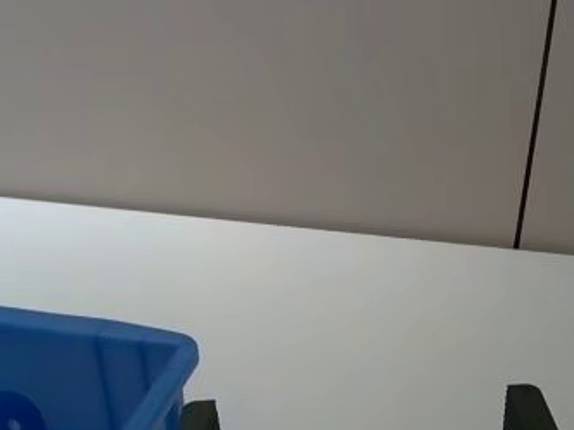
What depth would a depth sensor at the camera report for the spot at <78, 213>? In centimetres, please. A rough figure will do. Answer in JSON.
Answer: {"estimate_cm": 62}
What's the camera's distance to the spot at <140, 415>? In centimetres, please. A rough figure will do. Answer in JSON.
Answer: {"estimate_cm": 28}
Find the distance between the spot at <111, 166> and the camera. In centimetres, please. A rough figure will do. Answer in JSON.
Answer: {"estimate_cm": 62}
How distant is the spot at <26, 16> from the spot at <111, 166>? In centimetres, please. A rough figure will do. Answer in JSON.
Answer: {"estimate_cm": 14}
From this vantage point, how far off is the spot at <336, 216>? In centimetres, please. A rough figure will do. Answer in JSON.
Answer: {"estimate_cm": 59}
I'd like the distance from the camera to the spot at <308, 282>. In centimetres, please. A rough figure will do. Answer in JSON.
Answer: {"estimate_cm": 51}
Checking: how far is the spot at <78, 213> from the spot at <336, 216>? In centimetres, please. A rough figure will do. Answer in JSON.
Answer: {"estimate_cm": 23}
Which is more close to camera, the spot at <26, 16> or the spot at <448, 346>? Answer in JSON.
Answer: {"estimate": "spot at <448, 346>"}
